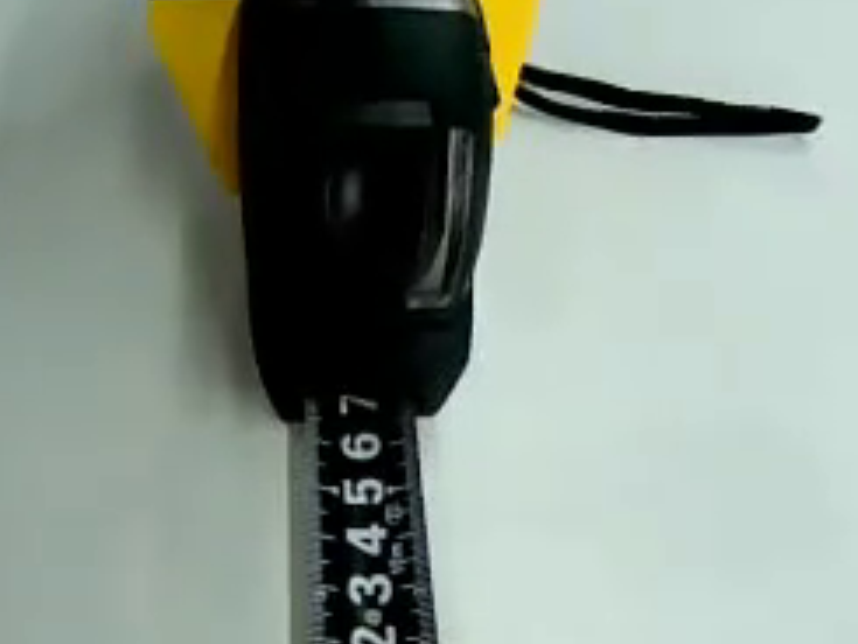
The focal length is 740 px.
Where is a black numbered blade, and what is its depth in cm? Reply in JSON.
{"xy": [372, 642], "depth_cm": 12.6}
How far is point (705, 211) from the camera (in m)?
0.20
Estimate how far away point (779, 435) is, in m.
0.16
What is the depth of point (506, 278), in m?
0.18
